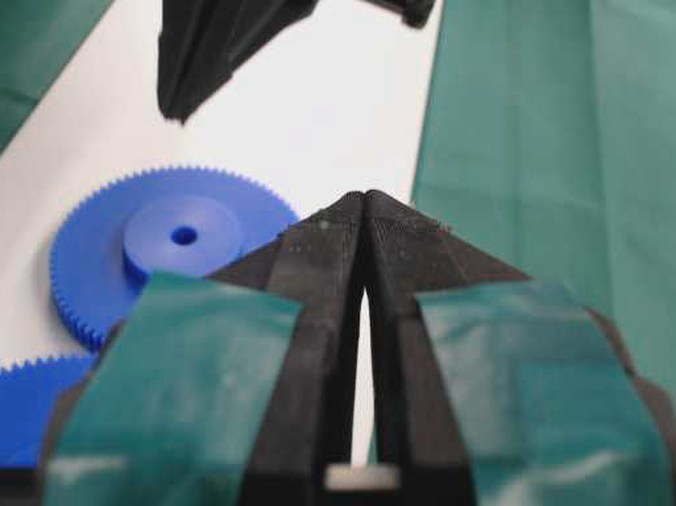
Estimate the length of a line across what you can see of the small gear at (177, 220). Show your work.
Physical span ≈ 11.0 cm
Edge pixels: (53, 298), (244, 178)
Span in pixels = sqrt((244 - 53)^2 + (298 - 178)^2) = 226 px
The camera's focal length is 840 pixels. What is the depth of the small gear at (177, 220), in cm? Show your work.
Depth = focal length * physical span / span in pixels = 840 * 11.0 / 226 = 40.9 cm
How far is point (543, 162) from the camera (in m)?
0.491
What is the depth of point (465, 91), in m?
0.537
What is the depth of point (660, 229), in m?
0.459
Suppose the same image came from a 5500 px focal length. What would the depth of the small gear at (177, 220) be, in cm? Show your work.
Depth = focal length * physical span / span in pixels = 5500 * 11.0 / 226 = 267.7 cm
